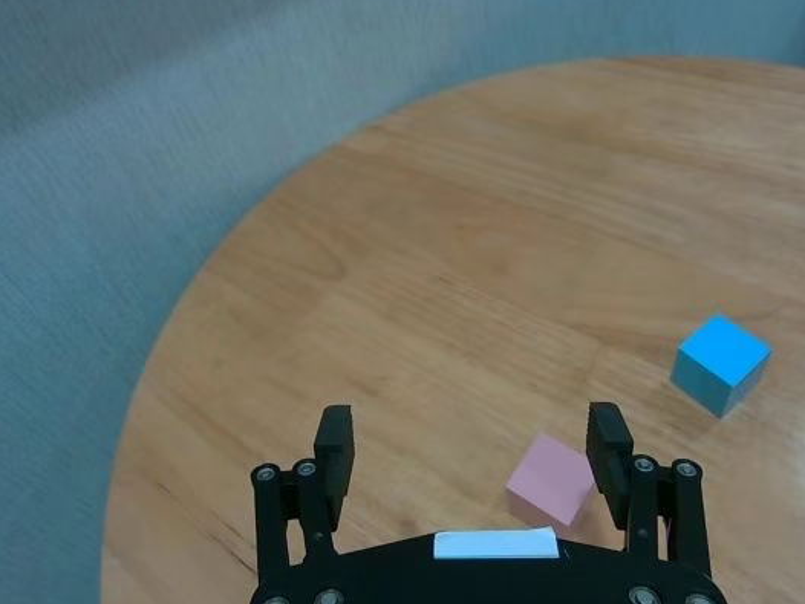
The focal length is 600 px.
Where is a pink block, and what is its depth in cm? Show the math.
Pixel: (550, 487)
Opposite edges: (517, 470), (583, 502)
Size in the image = sqrt((583 - 517)**2 + (502 - 470)**2) = 73 px
Actual size ~ 2.9 cm
Distance = focal length * actual size / size in the image = 600 * 2.9 / 73 = 23.8 cm
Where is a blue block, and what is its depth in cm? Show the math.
Pixel: (720, 364)
Opposite edges: (693, 396), (745, 330)
Size in the image = sqrt((745 - 693)**2 + (396 - 330)**2) = 84 px
Actual size ~ 4.1 cm
Distance = focal length * actual size / size in the image = 600 * 4.1 / 84 = 29.3 cm
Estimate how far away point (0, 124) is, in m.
0.340
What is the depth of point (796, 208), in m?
0.372
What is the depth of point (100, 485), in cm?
51.3
